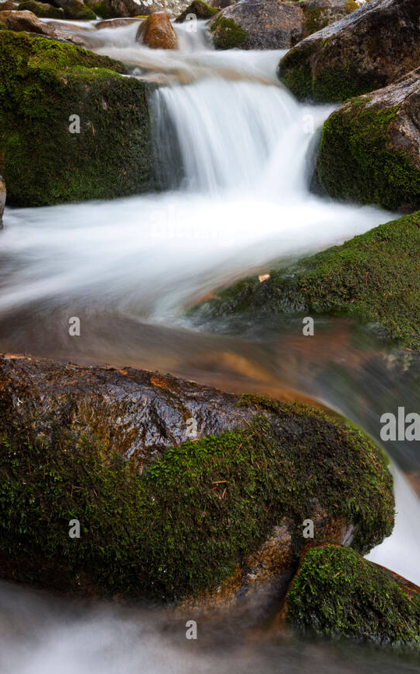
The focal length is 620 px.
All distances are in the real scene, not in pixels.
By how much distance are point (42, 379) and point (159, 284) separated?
2.66 meters

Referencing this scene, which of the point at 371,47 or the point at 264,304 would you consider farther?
the point at 371,47

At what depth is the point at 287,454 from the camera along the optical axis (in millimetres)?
2999

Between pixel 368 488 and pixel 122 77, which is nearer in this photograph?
pixel 368 488

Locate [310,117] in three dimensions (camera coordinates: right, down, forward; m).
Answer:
(1.46, -3.19, 8.73)

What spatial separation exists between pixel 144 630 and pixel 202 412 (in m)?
0.90

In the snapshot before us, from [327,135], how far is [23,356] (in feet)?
16.9

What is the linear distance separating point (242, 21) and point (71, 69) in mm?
6505

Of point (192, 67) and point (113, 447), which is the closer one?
point (113, 447)

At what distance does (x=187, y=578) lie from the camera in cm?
268

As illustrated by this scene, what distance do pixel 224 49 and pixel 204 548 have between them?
11.7 metres

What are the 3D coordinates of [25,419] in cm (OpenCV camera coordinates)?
(-80, 35, 272)

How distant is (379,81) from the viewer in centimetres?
811

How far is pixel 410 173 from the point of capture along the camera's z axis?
245 inches

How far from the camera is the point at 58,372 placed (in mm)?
2909

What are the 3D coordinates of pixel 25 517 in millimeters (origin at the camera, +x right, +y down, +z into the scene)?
(-753, 729, 2613)

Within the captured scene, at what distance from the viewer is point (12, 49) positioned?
23.1ft

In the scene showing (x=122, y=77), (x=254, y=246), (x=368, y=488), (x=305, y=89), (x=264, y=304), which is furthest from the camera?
(x=305, y=89)

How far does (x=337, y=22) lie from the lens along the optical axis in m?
8.68

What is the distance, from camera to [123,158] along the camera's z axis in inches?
309

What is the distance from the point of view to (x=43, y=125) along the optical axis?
7.18 meters

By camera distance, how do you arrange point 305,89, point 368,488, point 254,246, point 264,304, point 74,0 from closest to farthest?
point 368,488
point 264,304
point 254,246
point 305,89
point 74,0

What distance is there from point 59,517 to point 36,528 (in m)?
0.11
